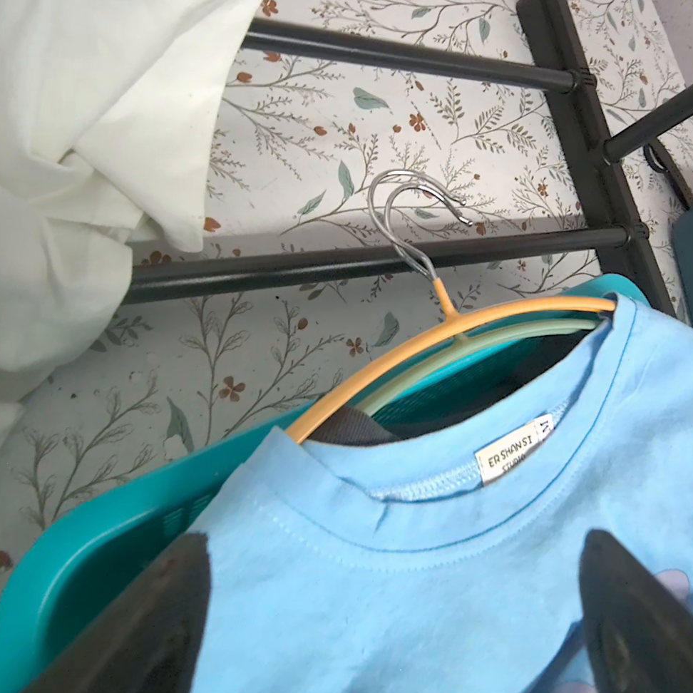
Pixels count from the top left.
Operator: What's the distance between the gripper's fingertips and the blue garment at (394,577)? (in m) Leave out the unit.
Robot: 0.091
Operator: Determine whether the teal basket at (95,550) is positioned to the right of the gripper in the frame. Yes or no?
Robot: no
Operator: How far must you still advance to be level with the teal basket at (95,550)? (in m) Leave out the unit.
Robot: 0.034
